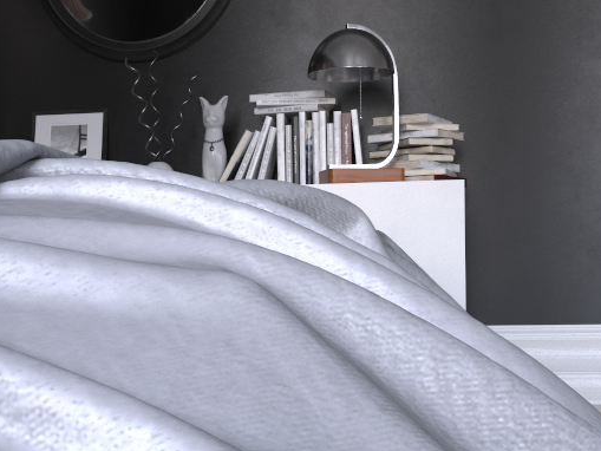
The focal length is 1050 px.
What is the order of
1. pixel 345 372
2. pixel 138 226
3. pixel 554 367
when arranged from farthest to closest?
pixel 554 367
pixel 138 226
pixel 345 372

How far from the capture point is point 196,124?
4.53m

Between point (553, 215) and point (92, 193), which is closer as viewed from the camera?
point (92, 193)

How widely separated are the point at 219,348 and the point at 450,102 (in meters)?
3.93

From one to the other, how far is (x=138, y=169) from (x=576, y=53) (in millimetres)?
3722

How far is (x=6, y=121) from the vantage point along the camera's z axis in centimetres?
461

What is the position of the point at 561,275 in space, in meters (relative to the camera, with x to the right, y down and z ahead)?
(1.07, 0.21, 4.35)

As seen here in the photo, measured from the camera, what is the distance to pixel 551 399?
0.72 meters

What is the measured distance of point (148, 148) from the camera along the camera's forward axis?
4210 mm

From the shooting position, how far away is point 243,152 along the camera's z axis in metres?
4.17

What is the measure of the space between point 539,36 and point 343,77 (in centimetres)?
89

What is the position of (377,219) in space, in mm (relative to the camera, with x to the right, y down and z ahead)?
(273, -22, 3783)

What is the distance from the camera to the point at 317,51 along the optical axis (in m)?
3.86

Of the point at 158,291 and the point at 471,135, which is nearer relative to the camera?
the point at 158,291

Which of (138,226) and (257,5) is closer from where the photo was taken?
(138,226)

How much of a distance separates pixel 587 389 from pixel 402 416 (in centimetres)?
388

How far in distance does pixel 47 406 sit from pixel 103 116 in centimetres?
413

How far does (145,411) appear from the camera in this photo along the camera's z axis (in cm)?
50

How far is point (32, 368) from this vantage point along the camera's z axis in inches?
20.3

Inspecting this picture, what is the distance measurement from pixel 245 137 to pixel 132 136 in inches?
26.0

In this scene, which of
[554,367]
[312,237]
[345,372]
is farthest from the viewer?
[554,367]

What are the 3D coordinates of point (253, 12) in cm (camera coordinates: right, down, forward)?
(-20, -90, 452)

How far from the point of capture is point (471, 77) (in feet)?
14.5
